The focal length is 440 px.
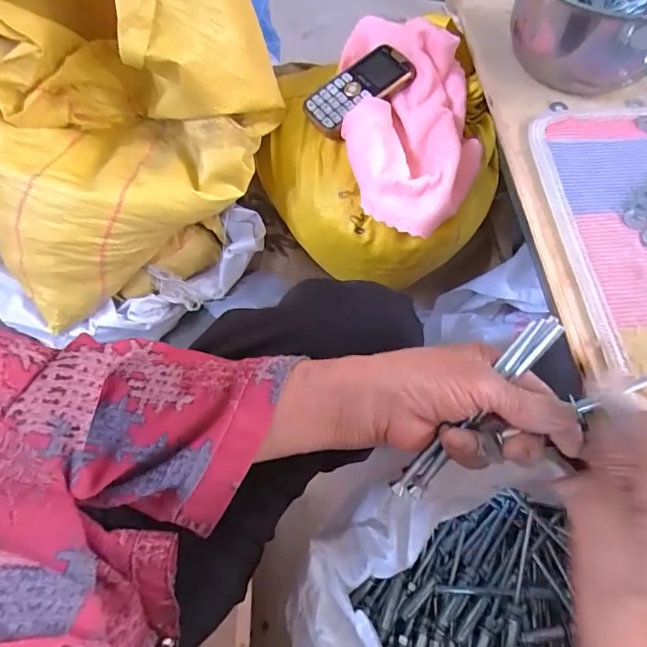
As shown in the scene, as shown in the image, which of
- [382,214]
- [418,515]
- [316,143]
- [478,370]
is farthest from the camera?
[316,143]

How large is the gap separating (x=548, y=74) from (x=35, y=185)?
0.512 metres

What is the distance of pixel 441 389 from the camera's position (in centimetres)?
25.7

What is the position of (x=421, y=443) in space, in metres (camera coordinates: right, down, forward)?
(0.065, 0.076, 0.284)

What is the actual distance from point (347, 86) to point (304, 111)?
0.183 feet

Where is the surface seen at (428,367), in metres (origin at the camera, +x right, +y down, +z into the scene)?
(0.066, 0.026, 0.266)

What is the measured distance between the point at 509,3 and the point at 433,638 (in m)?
0.695

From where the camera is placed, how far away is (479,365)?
0.862 ft

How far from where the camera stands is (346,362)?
28.5cm

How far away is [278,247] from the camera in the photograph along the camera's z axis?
570 mm

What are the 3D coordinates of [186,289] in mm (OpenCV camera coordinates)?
(-168, -46, 567)

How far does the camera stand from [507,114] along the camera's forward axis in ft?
1.317

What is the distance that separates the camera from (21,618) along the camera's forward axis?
23.3 centimetres

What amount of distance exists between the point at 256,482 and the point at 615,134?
1.499ft

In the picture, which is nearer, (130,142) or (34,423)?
(34,423)

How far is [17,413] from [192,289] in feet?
1.025

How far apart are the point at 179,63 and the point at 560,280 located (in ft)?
1.237

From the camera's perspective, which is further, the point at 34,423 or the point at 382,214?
the point at 382,214

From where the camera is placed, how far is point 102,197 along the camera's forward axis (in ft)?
1.411

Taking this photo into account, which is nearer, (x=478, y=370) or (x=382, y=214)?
(x=478, y=370)

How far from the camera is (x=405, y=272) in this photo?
49.1cm

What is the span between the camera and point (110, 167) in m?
0.452

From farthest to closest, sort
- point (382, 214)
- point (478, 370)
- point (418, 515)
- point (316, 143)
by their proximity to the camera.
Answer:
1. point (316, 143)
2. point (382, 214)
3. point (418, 515)
4. point (478, 370)
